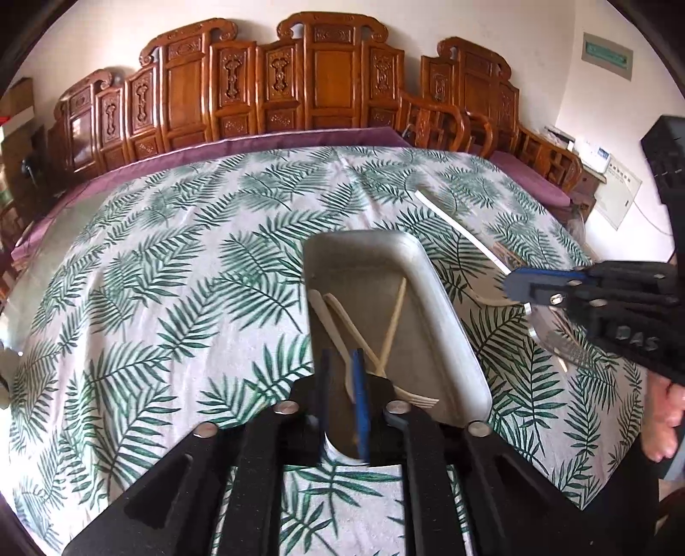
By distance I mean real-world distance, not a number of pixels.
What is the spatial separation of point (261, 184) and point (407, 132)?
2.885 feet

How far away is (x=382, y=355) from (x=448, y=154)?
661mm

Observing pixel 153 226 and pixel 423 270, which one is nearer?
pixel 423 270

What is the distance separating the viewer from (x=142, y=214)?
376 millimetres

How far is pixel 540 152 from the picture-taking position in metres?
1.006

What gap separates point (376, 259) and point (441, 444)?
0.245m

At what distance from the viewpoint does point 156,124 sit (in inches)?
32.96

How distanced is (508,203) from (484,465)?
1.939ft

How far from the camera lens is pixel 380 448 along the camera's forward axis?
0.070 meters

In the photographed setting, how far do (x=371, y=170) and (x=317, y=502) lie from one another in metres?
0.544

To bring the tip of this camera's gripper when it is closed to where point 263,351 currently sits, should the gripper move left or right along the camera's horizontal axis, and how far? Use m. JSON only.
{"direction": "left", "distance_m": 0.072}

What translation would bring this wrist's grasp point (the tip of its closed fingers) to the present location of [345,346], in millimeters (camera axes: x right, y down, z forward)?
(3, 15, 104)

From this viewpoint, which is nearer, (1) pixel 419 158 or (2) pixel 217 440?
(2) pixel 217 440

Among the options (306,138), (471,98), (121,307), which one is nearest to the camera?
(121,307)

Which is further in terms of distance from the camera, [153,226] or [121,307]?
[153,226]

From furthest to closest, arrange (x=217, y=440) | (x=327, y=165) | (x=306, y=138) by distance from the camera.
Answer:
1. (x=306, y=138)
2. (x=327, y=165)
3. (x=217, y=440)

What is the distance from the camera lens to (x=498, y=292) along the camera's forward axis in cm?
29.9

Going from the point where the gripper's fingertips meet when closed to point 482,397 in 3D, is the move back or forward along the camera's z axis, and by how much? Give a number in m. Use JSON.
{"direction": "forward", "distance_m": 0.033}

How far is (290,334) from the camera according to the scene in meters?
0.245

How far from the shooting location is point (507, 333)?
25.8cm

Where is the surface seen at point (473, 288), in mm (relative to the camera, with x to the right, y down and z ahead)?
(164, -3, 300)

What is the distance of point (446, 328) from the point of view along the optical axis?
0.721 feet

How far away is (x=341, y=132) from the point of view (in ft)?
3.308

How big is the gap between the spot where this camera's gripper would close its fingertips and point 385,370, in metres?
0.110

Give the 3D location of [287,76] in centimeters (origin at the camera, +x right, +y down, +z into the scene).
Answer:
(-24.7, -97.1, 87.9)

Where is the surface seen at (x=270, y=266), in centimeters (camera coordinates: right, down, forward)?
(-8.4, -2.9, 30.2)

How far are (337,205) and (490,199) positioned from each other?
343 millimetres
